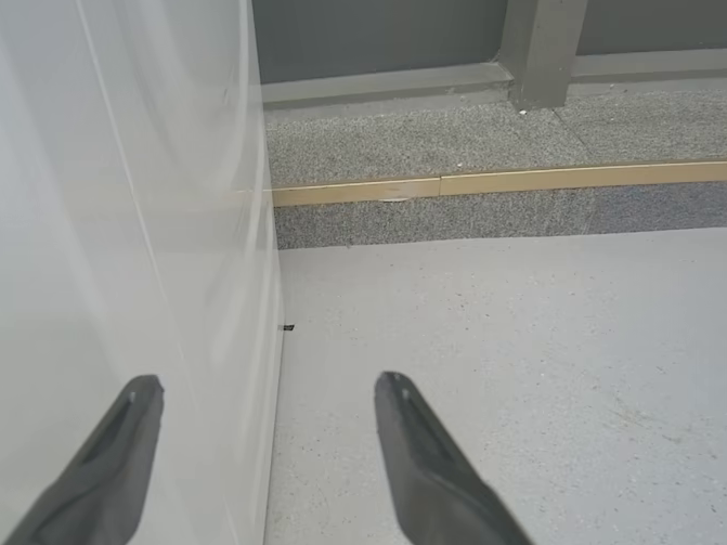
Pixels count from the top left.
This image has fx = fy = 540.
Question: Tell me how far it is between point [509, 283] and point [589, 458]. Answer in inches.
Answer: They're about 12.1 inches apart.

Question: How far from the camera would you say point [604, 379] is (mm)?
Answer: It's 687 millimetres away.

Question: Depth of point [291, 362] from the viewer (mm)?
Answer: It's 699 millimetres away.

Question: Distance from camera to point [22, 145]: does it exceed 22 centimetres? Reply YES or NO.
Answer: NO

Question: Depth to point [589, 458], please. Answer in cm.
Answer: 59.5 centimetres from the camera.

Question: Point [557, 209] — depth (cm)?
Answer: Estimated at 91.5 centimetres.

